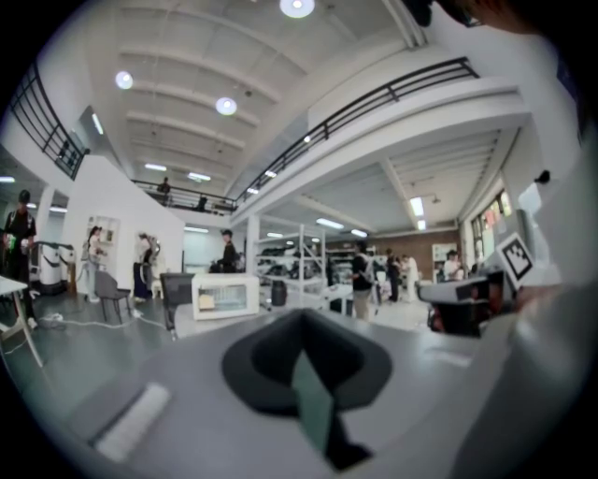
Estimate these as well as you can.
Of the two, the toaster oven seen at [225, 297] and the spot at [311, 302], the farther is the spot at [311, 302].
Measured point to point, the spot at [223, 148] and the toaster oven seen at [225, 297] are 7.0 metres apart.
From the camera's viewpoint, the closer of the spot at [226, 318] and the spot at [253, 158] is the spot at [226, 318].
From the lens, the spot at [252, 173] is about 6.3 metres away.
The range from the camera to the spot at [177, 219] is 3.2 metres.
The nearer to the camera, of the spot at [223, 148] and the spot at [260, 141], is the spot at [260, 141].
